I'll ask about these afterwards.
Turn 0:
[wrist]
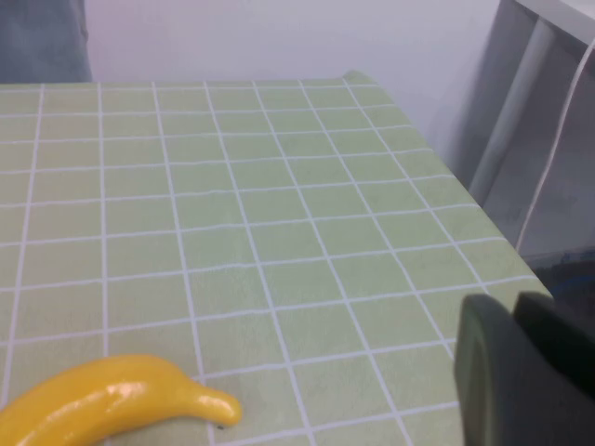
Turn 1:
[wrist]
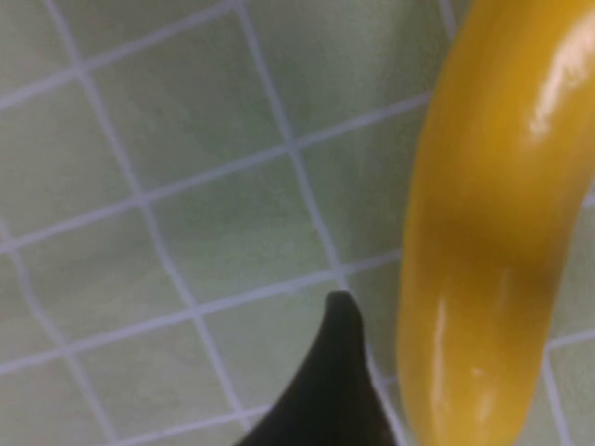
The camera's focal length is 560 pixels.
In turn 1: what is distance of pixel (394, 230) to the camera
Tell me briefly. Roughly 15.0 centimetres from the viewpoint.
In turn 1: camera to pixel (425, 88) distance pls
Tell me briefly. Roughly 13.9 centimetres from the viewpoint.
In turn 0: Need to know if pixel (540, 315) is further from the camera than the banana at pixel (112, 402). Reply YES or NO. NO
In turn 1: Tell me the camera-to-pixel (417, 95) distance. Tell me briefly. The camera is 14.0 centimetres from pixel (417, 95).
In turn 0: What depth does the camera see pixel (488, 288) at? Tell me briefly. Pixel (488, 288) sits about 45.5 centimetres away.
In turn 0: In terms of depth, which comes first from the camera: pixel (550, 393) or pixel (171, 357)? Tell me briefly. The nearer one is pixel (550, 393).
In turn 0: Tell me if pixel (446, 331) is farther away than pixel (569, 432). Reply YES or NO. YES
